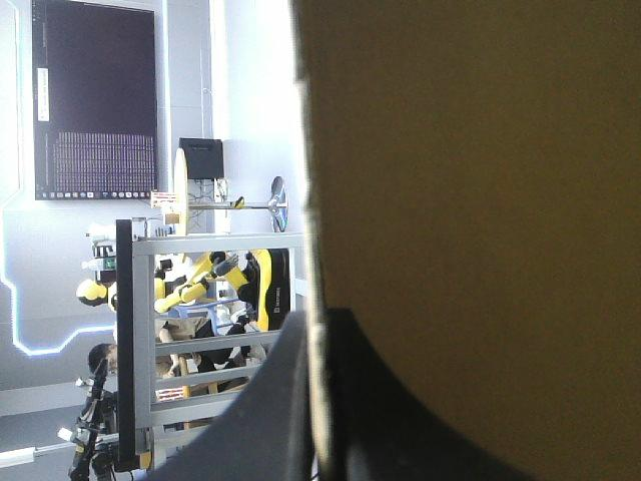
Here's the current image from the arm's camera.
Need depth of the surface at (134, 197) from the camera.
Looks like 4.591 meters.
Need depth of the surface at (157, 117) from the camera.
Looks like 4.665 meters.
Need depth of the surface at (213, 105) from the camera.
Looks like 4.781 meters.
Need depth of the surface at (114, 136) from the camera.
Looks like 4.561 meters.
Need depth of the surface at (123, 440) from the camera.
Looks like 1.490 meters.
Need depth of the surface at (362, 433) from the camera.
Looks like 0.069 meters.
